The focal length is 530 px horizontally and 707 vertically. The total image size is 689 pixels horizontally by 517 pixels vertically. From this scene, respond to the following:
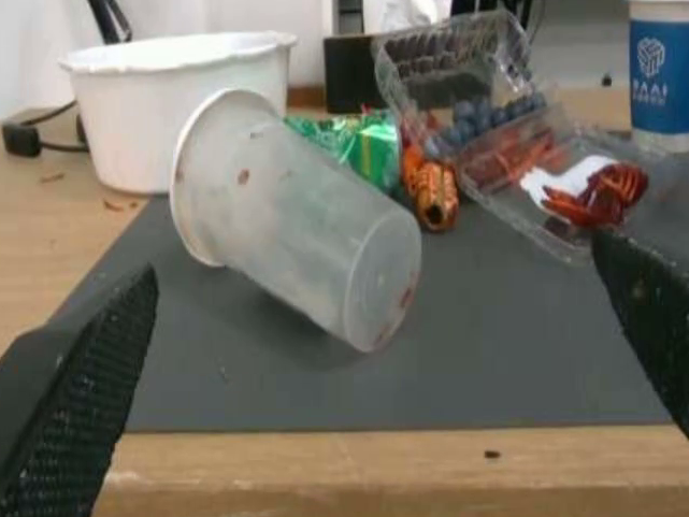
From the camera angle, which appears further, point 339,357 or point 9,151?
point 9,151

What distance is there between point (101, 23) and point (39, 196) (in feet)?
0.783

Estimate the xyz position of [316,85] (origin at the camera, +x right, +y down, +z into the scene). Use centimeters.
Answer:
(-4.3, -19.5, 77.6)

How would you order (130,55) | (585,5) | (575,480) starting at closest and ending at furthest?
(575,480) → (130,55) → (585,5)

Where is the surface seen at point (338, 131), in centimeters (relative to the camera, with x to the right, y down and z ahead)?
(-0.6, -7.8, 42.6)

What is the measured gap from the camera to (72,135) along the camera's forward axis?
2.151ft

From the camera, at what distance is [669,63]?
1.599 feet

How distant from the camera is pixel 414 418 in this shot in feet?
0.763

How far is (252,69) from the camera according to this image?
45.0 cm

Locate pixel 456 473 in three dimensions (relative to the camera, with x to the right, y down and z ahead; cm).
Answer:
(4.3, 6.2, 20.8)

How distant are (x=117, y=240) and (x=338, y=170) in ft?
0.690

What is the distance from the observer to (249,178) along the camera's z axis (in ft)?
0.917

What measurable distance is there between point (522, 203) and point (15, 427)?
1.190 ft

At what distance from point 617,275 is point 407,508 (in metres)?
0.121

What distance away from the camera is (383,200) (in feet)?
0.855

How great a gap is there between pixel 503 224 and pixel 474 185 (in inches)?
1.51

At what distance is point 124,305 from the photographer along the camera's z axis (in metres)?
0.101

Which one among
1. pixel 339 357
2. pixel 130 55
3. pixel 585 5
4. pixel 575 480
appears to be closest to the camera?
pixel 575 480

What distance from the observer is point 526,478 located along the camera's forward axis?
8.08 inches

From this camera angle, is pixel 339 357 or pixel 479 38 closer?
pixel 339 357

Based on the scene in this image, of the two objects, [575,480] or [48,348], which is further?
[575,480]

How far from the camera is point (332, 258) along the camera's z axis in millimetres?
248
